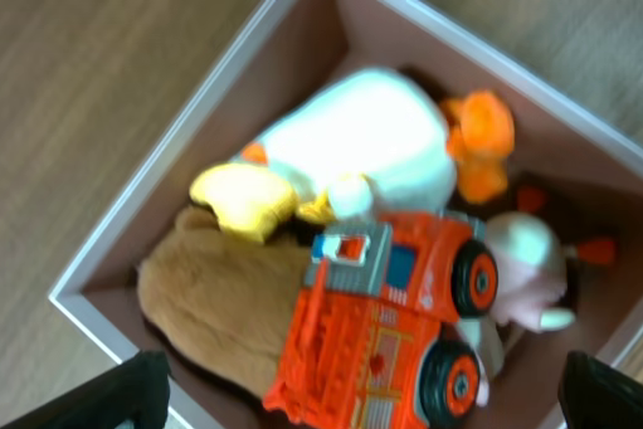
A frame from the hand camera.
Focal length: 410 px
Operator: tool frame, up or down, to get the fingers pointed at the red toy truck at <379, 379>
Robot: down
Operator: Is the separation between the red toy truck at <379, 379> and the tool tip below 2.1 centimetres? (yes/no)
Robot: no
